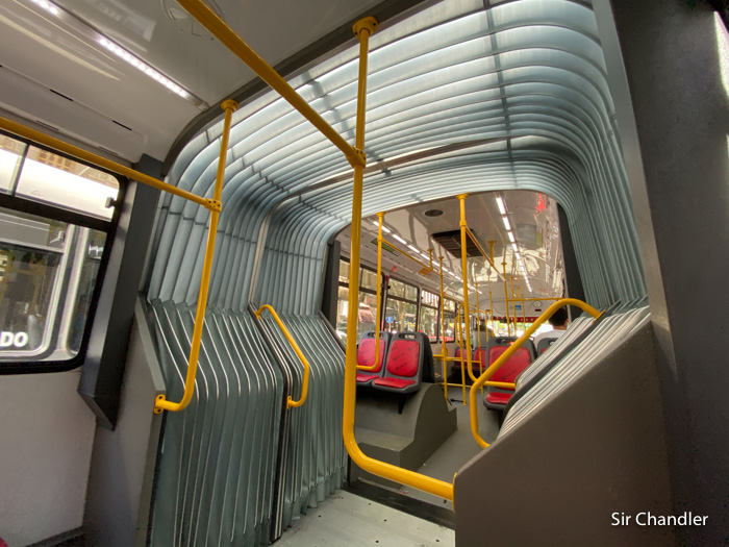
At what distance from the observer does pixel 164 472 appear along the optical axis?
5.40ft

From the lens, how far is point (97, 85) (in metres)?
1.53

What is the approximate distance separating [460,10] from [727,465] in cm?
169

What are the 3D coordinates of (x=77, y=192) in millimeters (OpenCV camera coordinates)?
(-1949, -552, 1944)

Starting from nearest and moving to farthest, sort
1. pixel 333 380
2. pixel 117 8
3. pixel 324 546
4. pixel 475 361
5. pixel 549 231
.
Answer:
1. pixel 117 8
2. pixel 324 546
3. pixel 333 380
4. pixel 549 231
5. pixel 475 361

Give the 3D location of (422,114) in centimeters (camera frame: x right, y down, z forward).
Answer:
(37, -102, 183)

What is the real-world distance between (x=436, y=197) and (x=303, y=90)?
172cm

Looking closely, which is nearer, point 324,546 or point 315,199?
point 324,546

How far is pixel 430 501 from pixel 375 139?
9.93ft

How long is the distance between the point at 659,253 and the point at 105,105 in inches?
99.2

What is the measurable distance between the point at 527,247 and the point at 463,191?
4.15 metres

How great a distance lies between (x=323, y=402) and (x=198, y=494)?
3.81 feet

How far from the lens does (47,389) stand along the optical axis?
1802mm

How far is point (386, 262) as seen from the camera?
728cm

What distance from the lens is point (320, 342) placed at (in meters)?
3.17

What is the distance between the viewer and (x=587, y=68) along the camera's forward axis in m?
1.36

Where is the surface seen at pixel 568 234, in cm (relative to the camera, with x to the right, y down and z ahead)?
(192, -36, 270)

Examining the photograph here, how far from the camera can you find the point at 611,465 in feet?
1.90

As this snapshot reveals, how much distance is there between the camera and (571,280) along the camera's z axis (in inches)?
105

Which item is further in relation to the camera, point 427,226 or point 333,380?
point 427,226

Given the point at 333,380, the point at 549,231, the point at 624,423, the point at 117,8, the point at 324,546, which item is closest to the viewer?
the point at 624,423

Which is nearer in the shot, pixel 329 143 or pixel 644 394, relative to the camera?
pixel 644 394

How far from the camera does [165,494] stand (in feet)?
5.32
